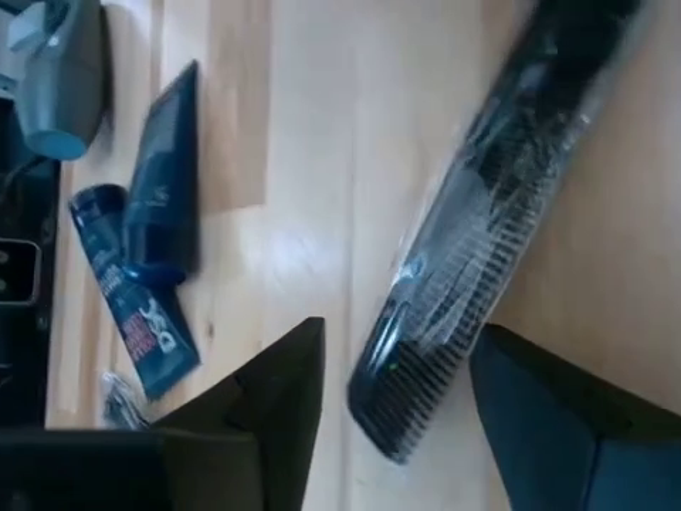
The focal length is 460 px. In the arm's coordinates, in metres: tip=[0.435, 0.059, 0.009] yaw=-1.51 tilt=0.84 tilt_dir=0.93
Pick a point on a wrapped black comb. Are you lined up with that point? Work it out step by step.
Wrapped black comb: at (481, 242)
Where the gripper would land if lowered vertically: (405, 335)
Error right in the picture ≈ 0.019 m
Error up in the picture ≈ 0.021 m
Picture right, in the arm's axes = (cos(yaw), sin(yaw)) = (cos(-1.51), sin(-1.51)) = (0.061, -0.998)
Picture up, in the arm's axes = (-sin(yaw), cos(yaw)) = (0.998, 0.061)
Move = error right * picture right + error up * picture up = 0.019 * (0.061, -0.998) + 0.021 * (0.998, 0.061) = (0.022, -0.018) m
Goal = tip + move = (0.435, 0.059) + (0.022, -0.018) = (0.457, 0.041) m
Length of the move = sqrt(0.022^2 + (-0.018)^2) = 0.028 m
Lined up (within 0.02 m)? 0.028 >= 0.02, so no
